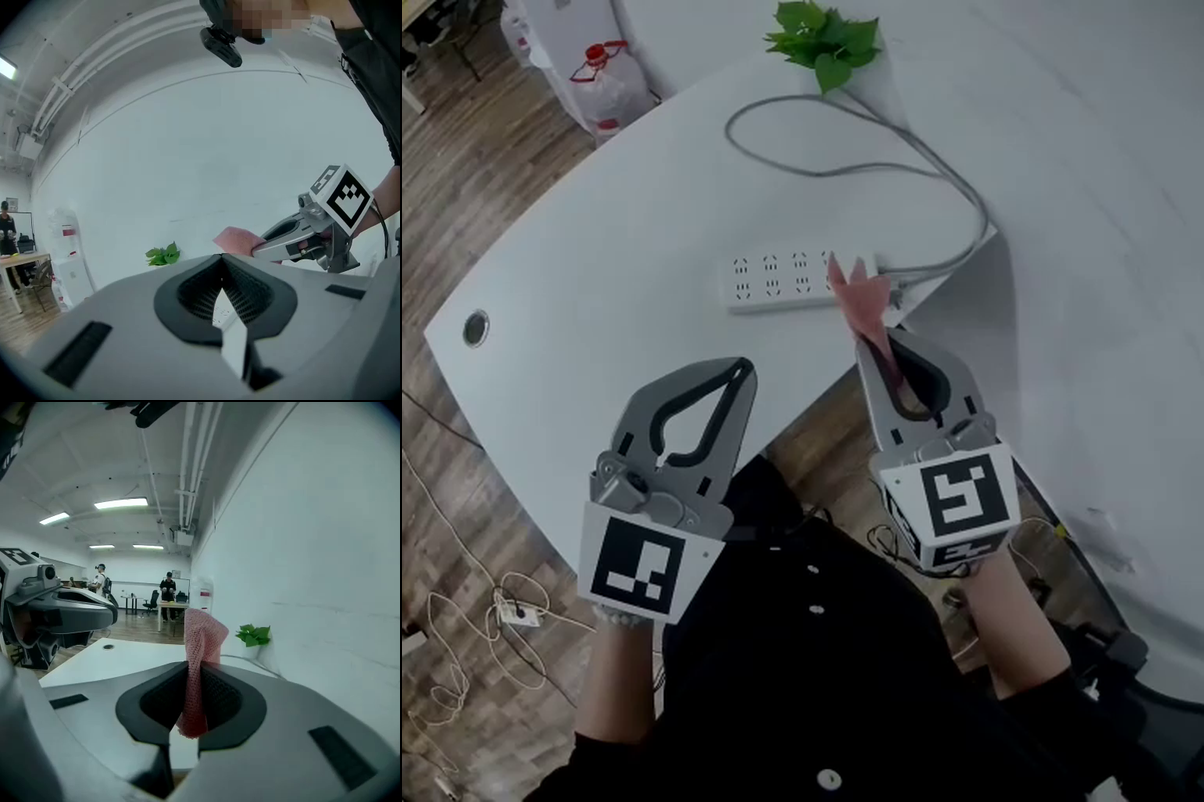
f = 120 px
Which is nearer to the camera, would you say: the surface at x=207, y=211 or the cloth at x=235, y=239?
cloth at x=235, y=239
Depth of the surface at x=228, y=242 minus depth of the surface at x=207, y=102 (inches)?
-17.4
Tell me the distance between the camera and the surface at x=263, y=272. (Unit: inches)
2.6
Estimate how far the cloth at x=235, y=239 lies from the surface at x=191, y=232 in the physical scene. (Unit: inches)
18.3
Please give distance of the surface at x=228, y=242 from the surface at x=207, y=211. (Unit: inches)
16.4
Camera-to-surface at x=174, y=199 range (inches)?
26.4
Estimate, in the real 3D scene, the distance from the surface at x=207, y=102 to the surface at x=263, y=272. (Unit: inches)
35.7
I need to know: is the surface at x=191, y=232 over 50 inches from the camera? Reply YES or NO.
NO
